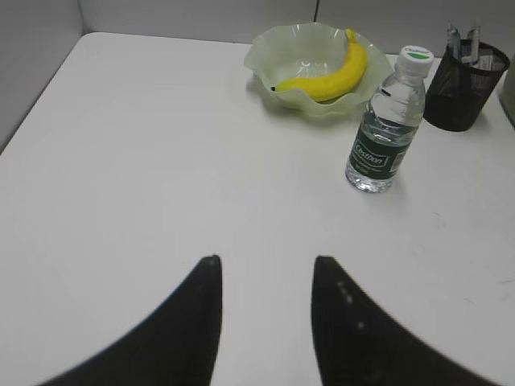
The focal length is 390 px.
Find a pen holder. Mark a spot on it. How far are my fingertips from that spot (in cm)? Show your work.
Where the fingertips would meet: at (264, 282), depth ≈ 12.0 cm
Pen holder: at (460, 90), depth ≈ 52.8 cm
Ahead = object depth − fingertip depth = 52.8 − 12.0 = 40.8 cm
Right of the fingertips ≈ 26.7 cm
Down from the fingertips ≈ -14.8 cm
Distance = √(ahead² + right² + down²) = √(40.8² + 26.7² + (-14.8)²) = 51.0 cm
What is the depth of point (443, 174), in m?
0.511
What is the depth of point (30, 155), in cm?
47.8
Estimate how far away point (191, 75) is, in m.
0.621
